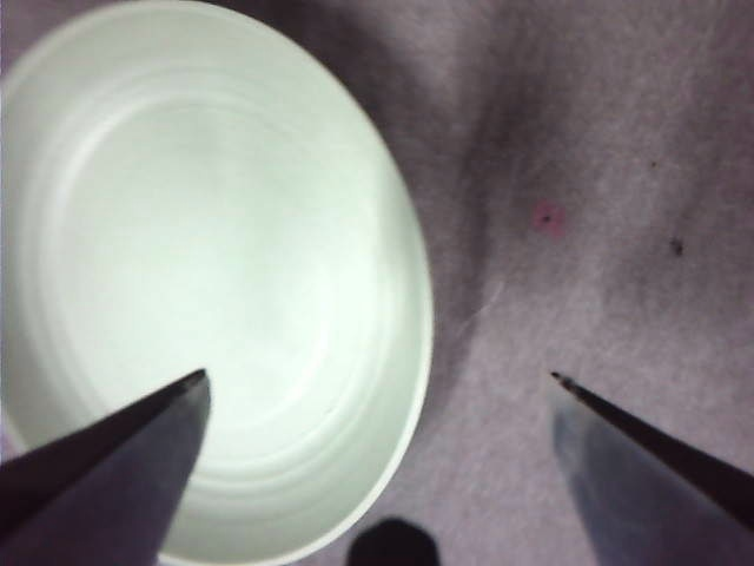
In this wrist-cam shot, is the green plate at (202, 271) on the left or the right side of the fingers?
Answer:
left
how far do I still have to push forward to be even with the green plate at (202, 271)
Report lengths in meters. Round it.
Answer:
roughly 0.09 m
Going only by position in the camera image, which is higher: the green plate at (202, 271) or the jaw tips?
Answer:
the green plate at (202, 271)
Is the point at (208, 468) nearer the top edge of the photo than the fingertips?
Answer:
no
